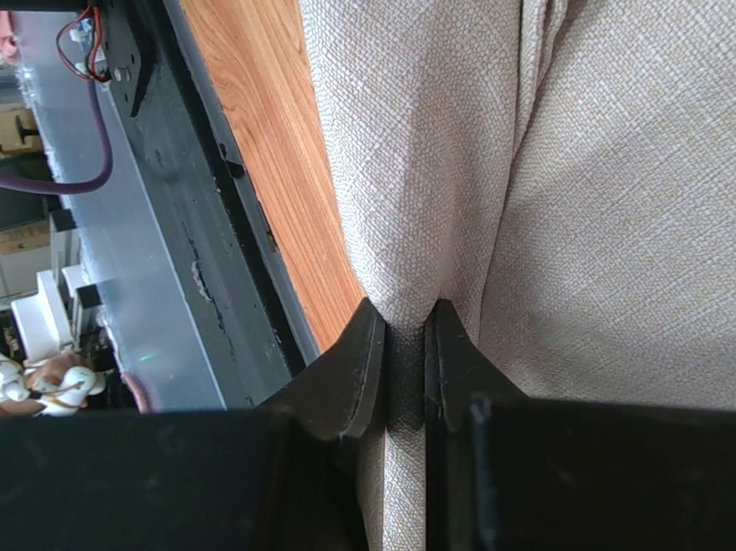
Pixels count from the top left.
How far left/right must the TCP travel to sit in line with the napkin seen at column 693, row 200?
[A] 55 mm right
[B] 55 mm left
A

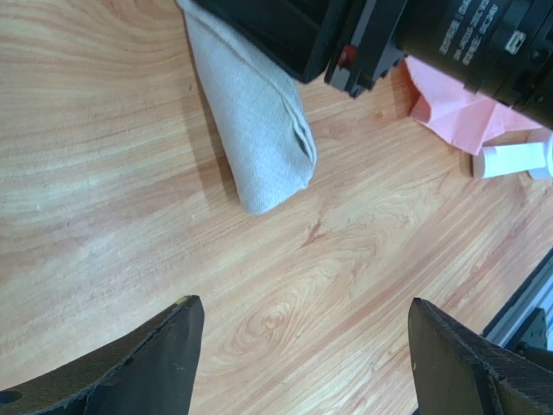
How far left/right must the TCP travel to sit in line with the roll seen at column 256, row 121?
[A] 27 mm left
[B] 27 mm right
A

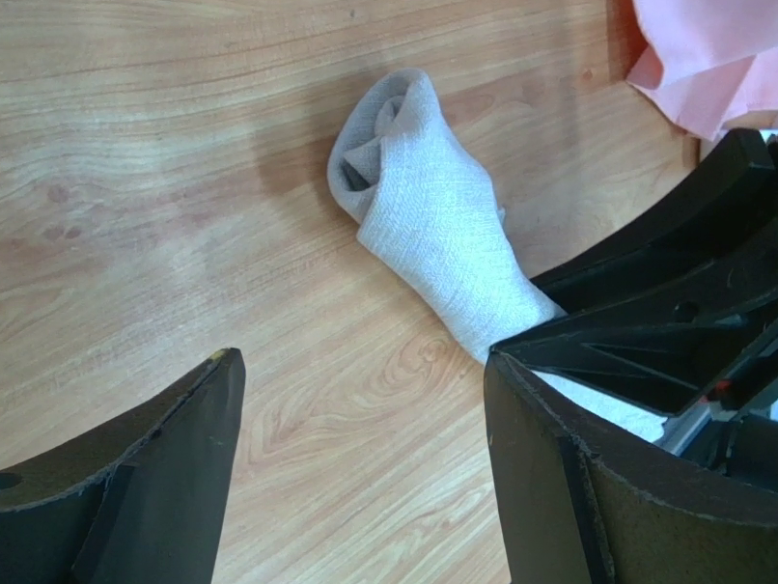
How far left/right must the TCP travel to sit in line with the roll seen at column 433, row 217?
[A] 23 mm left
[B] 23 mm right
B

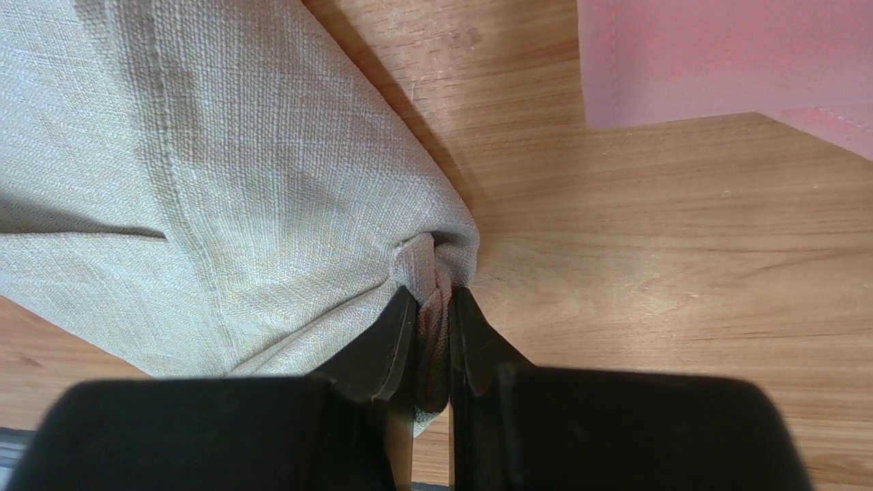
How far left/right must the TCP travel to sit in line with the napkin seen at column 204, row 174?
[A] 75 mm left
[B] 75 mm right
A

